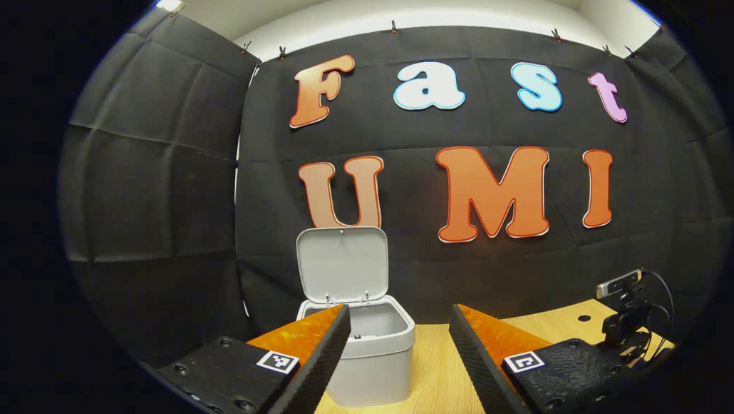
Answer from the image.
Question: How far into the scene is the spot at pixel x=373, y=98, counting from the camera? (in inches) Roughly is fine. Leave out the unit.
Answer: 31

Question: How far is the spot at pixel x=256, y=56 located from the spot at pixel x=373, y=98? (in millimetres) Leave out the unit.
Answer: 962

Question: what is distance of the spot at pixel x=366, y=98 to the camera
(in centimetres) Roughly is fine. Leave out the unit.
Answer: 80

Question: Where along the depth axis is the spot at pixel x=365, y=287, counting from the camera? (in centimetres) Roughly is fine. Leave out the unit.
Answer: 54

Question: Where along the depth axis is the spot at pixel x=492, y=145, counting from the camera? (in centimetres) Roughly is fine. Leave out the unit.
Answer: 63

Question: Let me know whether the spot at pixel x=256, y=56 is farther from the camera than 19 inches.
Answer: yes

